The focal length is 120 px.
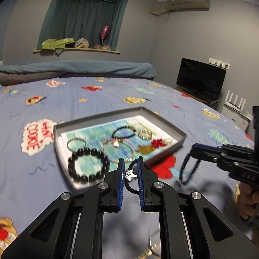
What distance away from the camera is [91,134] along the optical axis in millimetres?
305

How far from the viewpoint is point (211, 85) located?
48.11 inches

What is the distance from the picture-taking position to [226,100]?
1111 millimetres

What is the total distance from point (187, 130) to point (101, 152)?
0.303 meters

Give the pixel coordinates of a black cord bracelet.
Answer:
(131, 175)

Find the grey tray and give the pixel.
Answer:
[179,142]

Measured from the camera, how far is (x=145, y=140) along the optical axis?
0.318 meters

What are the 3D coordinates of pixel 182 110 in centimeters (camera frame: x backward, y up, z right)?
(-56.3, 9.3, 26.0)

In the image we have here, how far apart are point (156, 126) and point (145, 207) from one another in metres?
0.335

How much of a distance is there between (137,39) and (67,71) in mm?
1889

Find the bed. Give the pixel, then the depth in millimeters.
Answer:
[32,179], 156 millimeters

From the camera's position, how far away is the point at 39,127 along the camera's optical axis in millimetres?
281

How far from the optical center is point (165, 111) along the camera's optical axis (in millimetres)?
519

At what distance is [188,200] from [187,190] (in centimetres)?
16.0

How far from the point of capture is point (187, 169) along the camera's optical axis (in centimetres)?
24.2

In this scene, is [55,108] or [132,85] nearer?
[55,108]

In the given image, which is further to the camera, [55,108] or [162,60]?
[162,60]

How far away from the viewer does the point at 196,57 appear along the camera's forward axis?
1433mm

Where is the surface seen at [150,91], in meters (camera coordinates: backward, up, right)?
(-0.789, 0.253, 0.140)

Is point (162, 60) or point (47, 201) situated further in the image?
point (162, 60)
